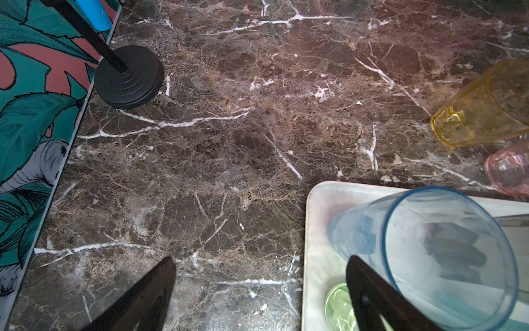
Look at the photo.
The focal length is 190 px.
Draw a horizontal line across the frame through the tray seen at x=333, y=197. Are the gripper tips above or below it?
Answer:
Below.
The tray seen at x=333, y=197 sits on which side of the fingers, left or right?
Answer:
right
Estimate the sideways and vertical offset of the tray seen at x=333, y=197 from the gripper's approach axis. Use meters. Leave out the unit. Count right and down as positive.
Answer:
(0.105, 0.075)
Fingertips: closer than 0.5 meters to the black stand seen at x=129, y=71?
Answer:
Yep.
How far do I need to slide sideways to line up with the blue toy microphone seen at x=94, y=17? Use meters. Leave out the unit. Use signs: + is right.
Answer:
-0.204
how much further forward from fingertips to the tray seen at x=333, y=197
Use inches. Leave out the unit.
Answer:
6.0
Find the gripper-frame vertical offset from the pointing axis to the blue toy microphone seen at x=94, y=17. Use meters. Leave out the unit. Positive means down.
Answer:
-0.132
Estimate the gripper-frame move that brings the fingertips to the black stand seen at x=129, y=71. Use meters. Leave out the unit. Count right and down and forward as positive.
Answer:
(-0.215, -0.072, 0.274)
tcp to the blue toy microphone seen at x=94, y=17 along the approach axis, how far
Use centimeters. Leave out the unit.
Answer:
21.6
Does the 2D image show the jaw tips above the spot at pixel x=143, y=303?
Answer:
Yep.
